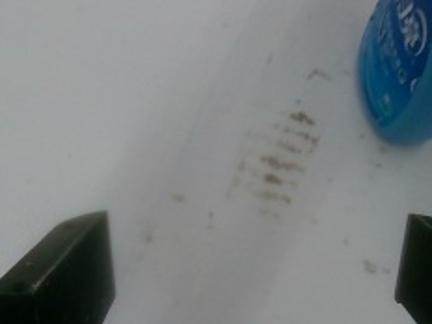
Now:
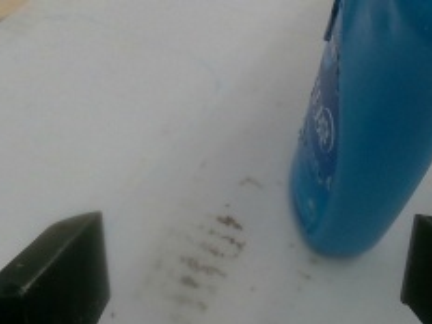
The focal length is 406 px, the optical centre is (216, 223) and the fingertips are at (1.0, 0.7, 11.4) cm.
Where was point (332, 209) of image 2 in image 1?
[412, 107]
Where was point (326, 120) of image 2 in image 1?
[417, 22]
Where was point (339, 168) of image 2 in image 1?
[427, 73]
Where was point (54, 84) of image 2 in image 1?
out of view
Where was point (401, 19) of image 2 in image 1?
out of view
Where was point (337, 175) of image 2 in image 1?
[424, 79]
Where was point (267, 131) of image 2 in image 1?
[331, 14]
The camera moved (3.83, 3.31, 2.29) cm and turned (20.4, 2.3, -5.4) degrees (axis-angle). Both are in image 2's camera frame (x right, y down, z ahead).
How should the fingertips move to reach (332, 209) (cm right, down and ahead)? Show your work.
Match in image 1: (412, 107)
Lens distortion: small
Corrected for the turn = (412, 107) rotated by (-20.4, -2.3, 5.4) degrees = (390, 272)
Shift in y = 272 - 209 = 63 px
Pixels from centre = 272 - 223 = 49 px
Depth = (focal length · move down - pixels from centre · move ahead) / shift = (406 · 3.31 - 49 · 2.29) / 63 = (1343.86 - 112.21) / 63 = 1231.65 / 63 = 19.6 cm
Right of the camera = (x - centre x) · depth / focal length = (332 - 216) · 19.6 / 406 = 5.6 cm
Down from the camera = (y - centre y) · depth / focal length = (209 - 223) · 19.6 / 406 = -0.7 cm
Offset = (right, down, depth) - fingertips = (5.6, -0.7, 19.6) - (1.0, 0.7, 11.4) = (4.6, -1.4, 8.2) cm
Between the fingers? no
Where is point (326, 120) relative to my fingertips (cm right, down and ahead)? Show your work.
Match in image 1: (417, 22)
Lens distortion: small
Corrected for the turn = (417, 22) rotated by (-20.4, -2.3, 5.4) degrees = (389, 199)
Shift in y = 199 - 120 = 79 px
Pixels from centre = 199 - 223 = -24 px
Depth = (focal length · move down - pixels from centre · move ahead) / shift = (406 · 3.31 - (-24) · 2.29) / 79 = (1343.86 - (-54.96)) / 79 = 1398.82 / 79 = 17.7 cm
Right of the camera = (x - centre x) · depth / focal length = (326 - 216) · 17.7 / 406 = 4.8 cm
Down from the camera = (y - centre y) · depth / focal length = (120 - 223) · 17.7 / 406 = -4.5 cm
Offset = (right, down, depth) - fingertips = (4.8, -4.5, 17.7) - (1.0, 0.7, 11.4) = (3.8, -5.2, 6.3) cm
Between the fingers? no
